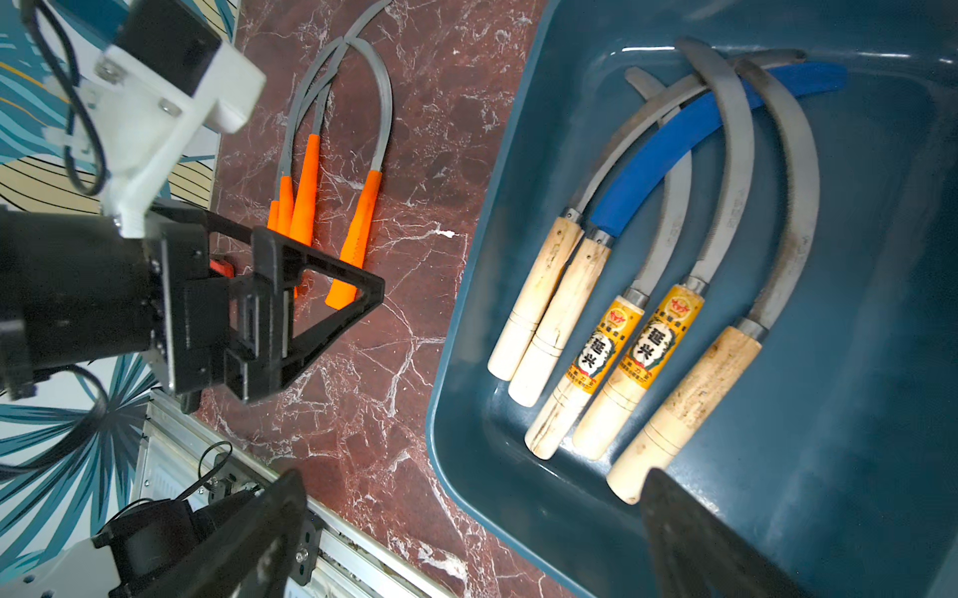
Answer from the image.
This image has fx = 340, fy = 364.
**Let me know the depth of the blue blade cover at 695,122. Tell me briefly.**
Looks like 22.8 centimeters.

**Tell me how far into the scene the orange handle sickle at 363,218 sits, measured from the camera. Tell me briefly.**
About 35.7 centimeters.

